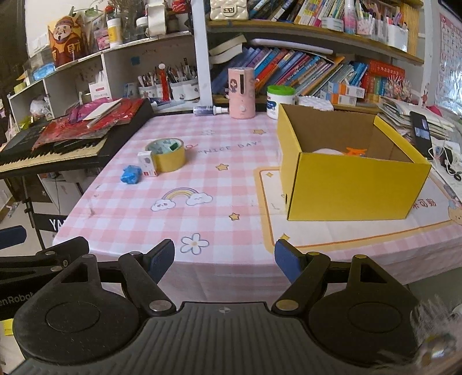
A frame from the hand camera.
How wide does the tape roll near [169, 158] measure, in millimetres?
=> 69 mm.
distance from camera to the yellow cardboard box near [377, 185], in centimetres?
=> 25.3 cm.
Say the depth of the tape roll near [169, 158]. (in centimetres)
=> 42.5 cm.
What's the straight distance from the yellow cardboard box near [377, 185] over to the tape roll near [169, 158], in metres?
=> 0.378 m.
